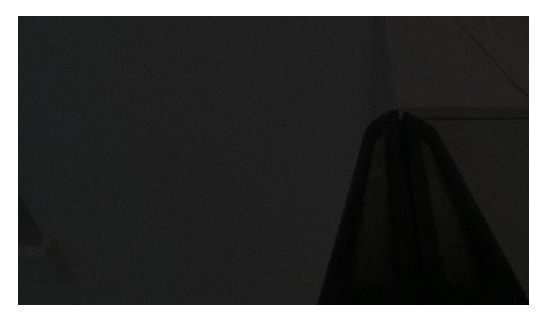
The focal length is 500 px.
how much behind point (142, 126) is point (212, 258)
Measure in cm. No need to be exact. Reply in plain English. It's 13 cm deeper.
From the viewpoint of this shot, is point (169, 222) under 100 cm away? Yes
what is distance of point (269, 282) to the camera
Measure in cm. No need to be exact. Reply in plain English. It's 76 cm away.
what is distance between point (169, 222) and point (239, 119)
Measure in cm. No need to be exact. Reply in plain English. Somewhere around 20 cm.
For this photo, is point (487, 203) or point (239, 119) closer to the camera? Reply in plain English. Point (487, 203), by the look of it.
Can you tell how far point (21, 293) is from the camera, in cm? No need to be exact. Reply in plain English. 81 cm from the camera.
